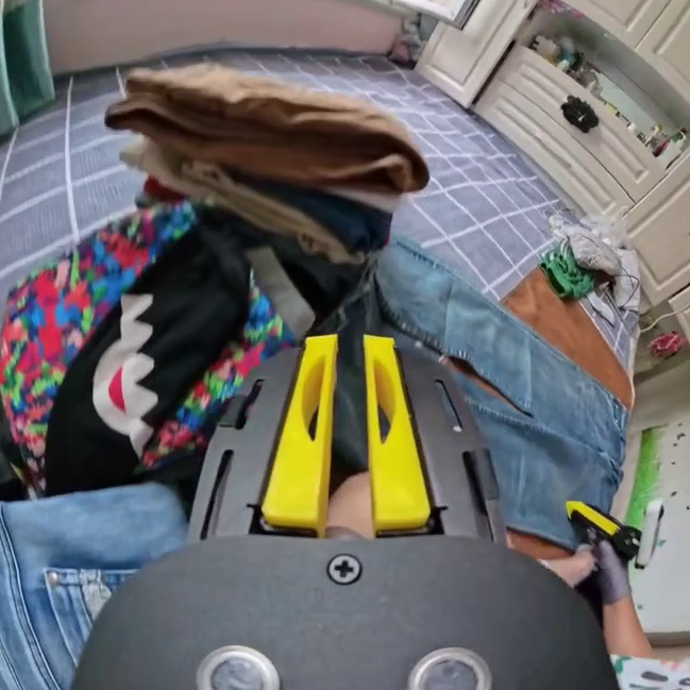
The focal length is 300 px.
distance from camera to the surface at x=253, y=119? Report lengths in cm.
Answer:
The camera is 36.6 cm from the surface at x=253, y=119.
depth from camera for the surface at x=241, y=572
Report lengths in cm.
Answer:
Around 4.6 cm.
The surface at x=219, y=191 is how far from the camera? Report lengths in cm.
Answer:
The camera is 44.7 cm from the surface at x=219, y=191.
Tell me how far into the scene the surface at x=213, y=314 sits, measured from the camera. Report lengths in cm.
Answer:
I'd say 31.6 cm.
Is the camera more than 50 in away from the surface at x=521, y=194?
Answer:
yep
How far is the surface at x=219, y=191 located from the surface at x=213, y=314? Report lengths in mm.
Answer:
Close to 270 mm.
